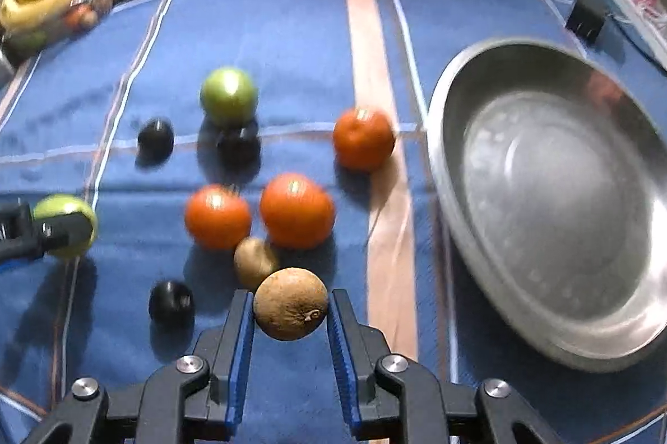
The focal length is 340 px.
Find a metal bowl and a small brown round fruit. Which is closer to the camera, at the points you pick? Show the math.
Metal bowl: at (563, 199), depth ≈ 17.3 cm
Small brown round fruit: at (292, 298), depth ≈ 11.0 cm
Compare the depths: 11.0 < 17.3
Answer: small brown round fruit
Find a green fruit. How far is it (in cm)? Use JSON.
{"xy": [227, 90], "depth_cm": 19.3}
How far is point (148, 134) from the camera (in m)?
0.220
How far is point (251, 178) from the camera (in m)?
0.211
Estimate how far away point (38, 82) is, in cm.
31.3
